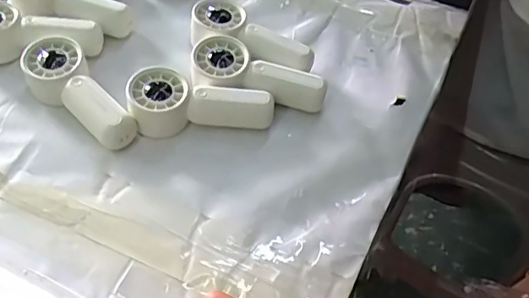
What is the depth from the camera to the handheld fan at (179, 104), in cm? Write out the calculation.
Opposite edges: (126, 101), (273, 101)
True size parallel to the image plane: about 11.5 cm
Size in the image = 273 - 126 = 147 px
Focal length: about 550 px
Depth = focal length * true size / size in the image = 550 * 11.5 / 147 = 43.0 cm
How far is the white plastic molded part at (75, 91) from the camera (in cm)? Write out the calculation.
Opposite edges: (35, 40), (116, 149)
True size parallel to the image plane: about 10.6 cm
Size in the image = sqrt((116 - 35)^2 + (149 - 40)^2) = 136 px
Depth = focal length * true size / size in the image = 550 * 10.6 / 136 = 42.9 cm
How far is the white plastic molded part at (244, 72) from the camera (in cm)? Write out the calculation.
Opposite edges: (190, 55), (326, 88)
True size parallel to the image plane: about 11.4 cm
Size in the image = sqrt((326 - 190)^2 + (88 - 55)^2) = 140 px
Depth = focal length * true size / size in the image = 550 * 11.4 / 140 = 44.8 cm
